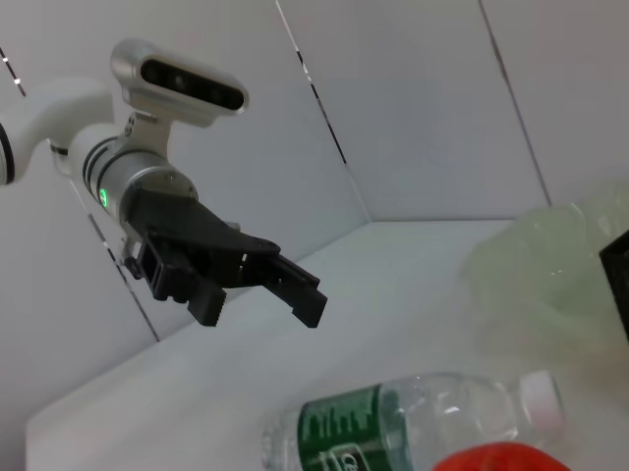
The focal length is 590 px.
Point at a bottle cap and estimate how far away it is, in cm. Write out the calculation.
Pixel: (541, 396)
Endpoints: (523, 406), (559, 398)
Size in the image = sqrt((559 - 523)^2 + (406 - 398)^2) = 37 px
Real size ≈ 1.9 cm
Depth = focal length * real size / size in the image = 590 * 1.9 / 37 = 30.3 cm
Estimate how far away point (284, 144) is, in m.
0.982
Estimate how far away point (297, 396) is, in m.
0.535
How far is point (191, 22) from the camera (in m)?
0.903
